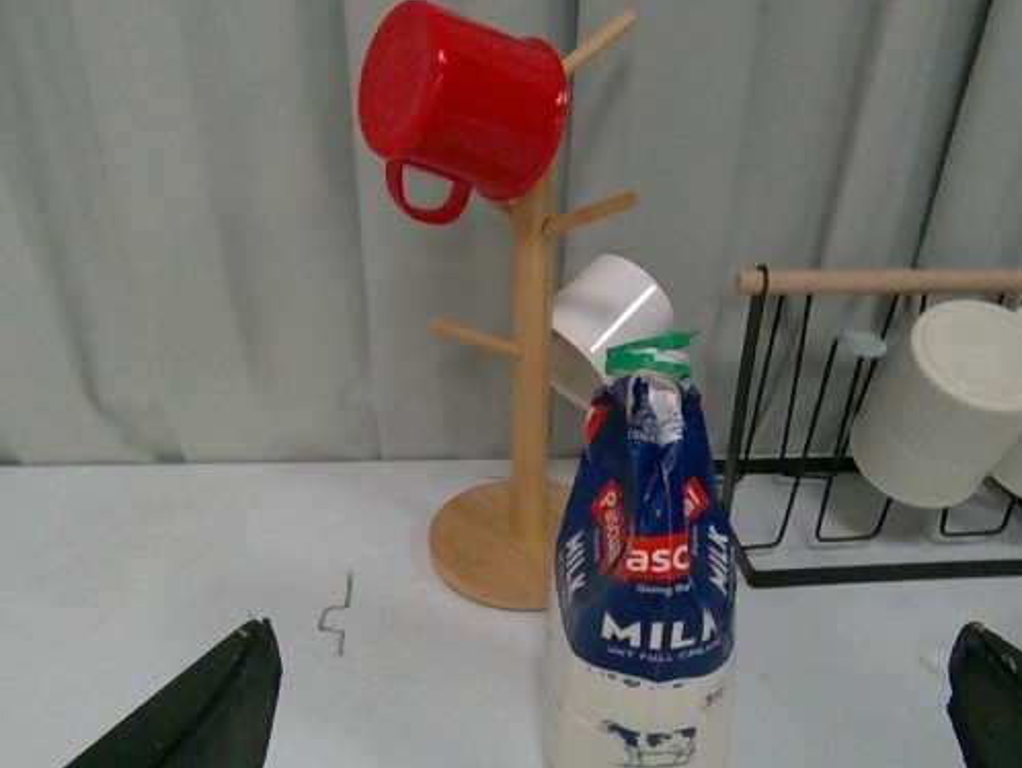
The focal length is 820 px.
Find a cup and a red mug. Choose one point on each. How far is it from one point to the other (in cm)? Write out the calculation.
Cup: at (969, 376), depth ~ 40.9 cm
Red mug: at (464, 99), depth ~ 33.2 cm
Difference in the image plane ~ 26.9 cm
Depth difference = 40.9 - 33.2 = 7.7 cm
Total distance = sqrt(difference in the image plane**2 + depth difference**2) = sqrt(26.9**2 + 7.7**2) = 28.0 cm
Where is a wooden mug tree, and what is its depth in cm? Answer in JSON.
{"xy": [491, 536], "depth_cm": 51.6}
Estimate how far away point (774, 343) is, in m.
0.533
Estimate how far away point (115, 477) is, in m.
0.591
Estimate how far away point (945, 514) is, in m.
0.543
